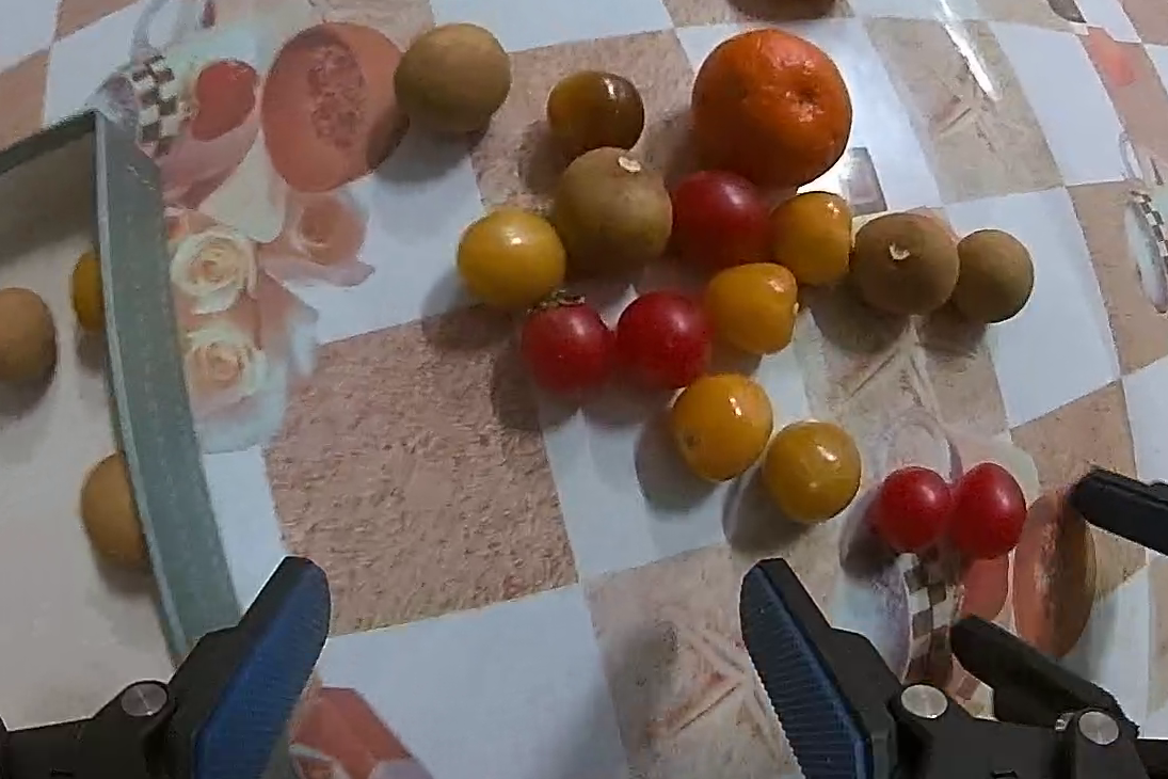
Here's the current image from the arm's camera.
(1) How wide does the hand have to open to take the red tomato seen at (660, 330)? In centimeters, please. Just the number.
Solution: 2.0
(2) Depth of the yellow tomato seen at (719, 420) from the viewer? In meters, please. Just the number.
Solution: 0.128
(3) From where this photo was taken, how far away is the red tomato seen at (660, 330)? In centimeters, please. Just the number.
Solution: 13.0
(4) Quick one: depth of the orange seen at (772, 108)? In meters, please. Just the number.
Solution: 0.125
